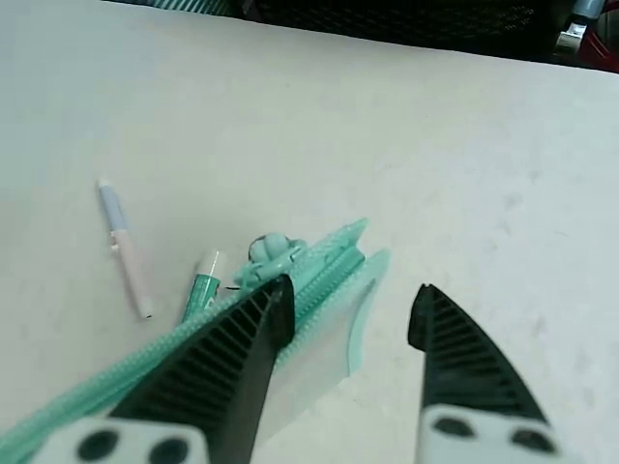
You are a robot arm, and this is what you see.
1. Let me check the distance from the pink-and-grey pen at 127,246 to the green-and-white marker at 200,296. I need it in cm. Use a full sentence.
Measured point to point, the pink-and-grey pen at 127,246 and the green-and-white marker at 200,296 are 6.6 cm apart.
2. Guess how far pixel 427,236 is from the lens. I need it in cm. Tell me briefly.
The camera sees pixel 427,236 at a depth of 28.7 cm.
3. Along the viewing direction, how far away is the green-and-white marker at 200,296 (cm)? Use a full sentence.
The camera sees the green-and-white marker at 200,296 at a depth of 27.7 cm.
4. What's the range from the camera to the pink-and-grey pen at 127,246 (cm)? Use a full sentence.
The distance from the camera to the pink-and-grey pen at 127,246 is 29.7 cm.
